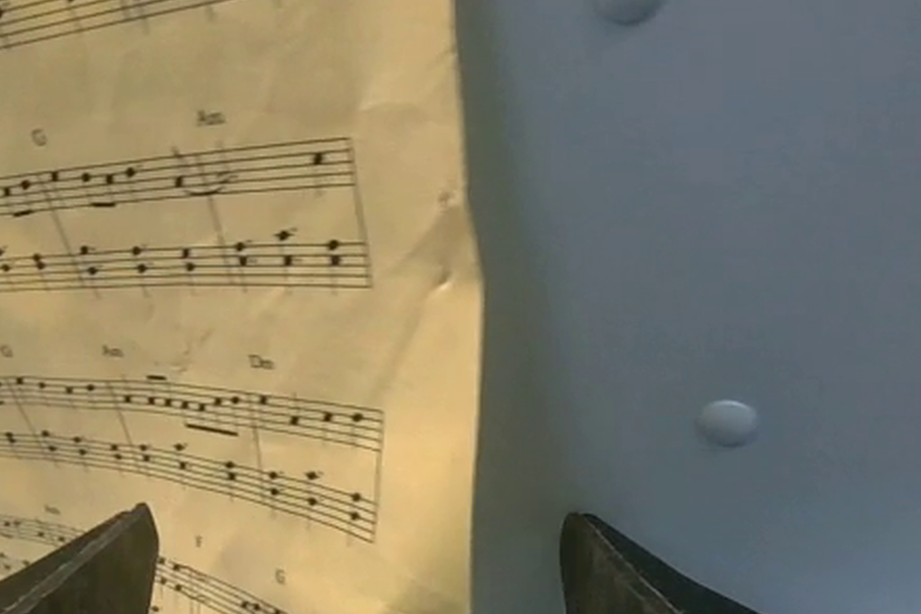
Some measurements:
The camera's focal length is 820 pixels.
Q: Distance, please: fingertips to the yellow sheet-music page.
A: ~7.0cm
